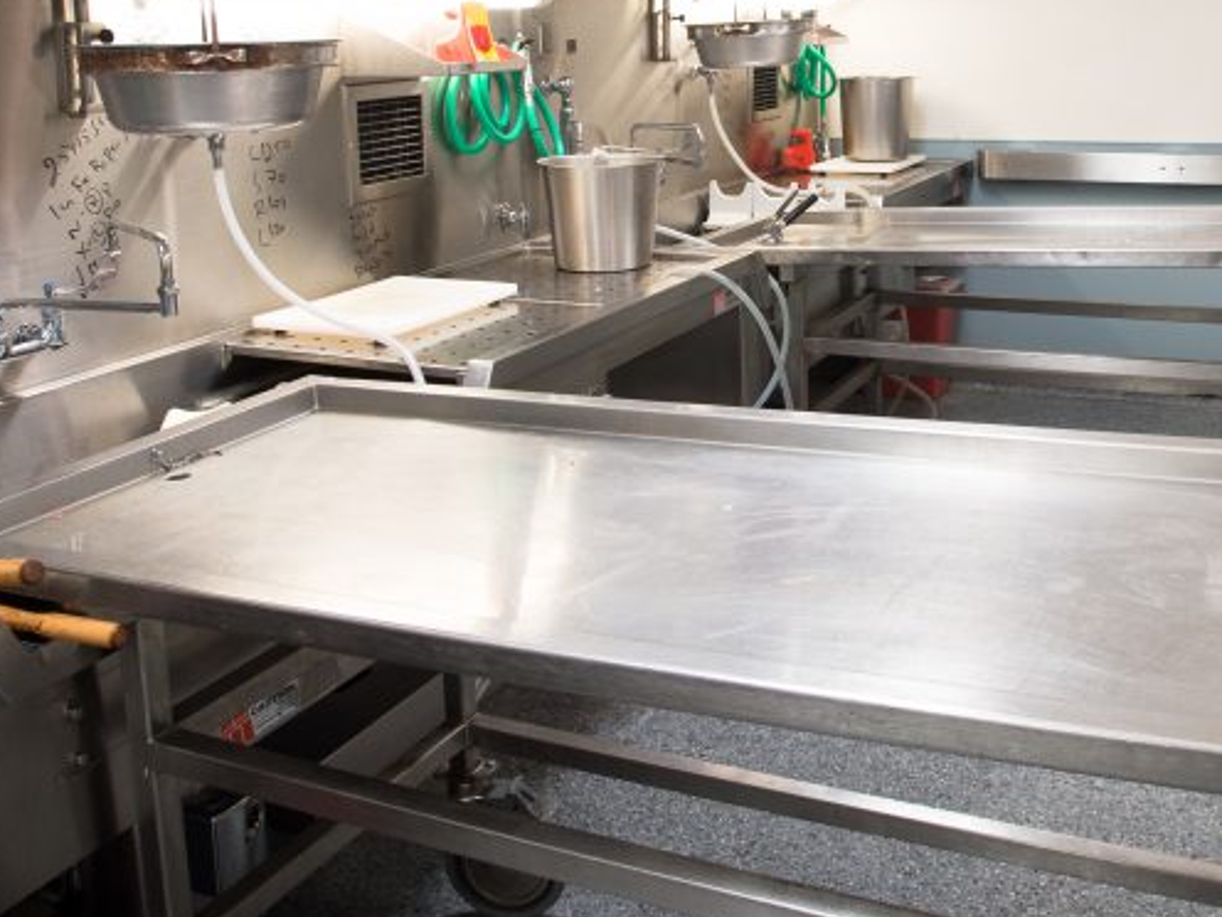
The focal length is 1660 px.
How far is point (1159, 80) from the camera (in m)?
5.63
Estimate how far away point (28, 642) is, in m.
2.04
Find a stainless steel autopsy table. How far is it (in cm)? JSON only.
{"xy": [1149, 250], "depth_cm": 393.6}
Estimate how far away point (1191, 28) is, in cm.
555.6
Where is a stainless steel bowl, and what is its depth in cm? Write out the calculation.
Pixel: (208, 85)
Edge pixels: (97, 87), (323, 82)
Size in the image = √((323 − 97)² + (87 − 82)²) = 226 px
Real size ≈ 30.9 cm
Depth = focal length × real size / size in the image = 1660 × 30.9 / 226 = 227.0 cm
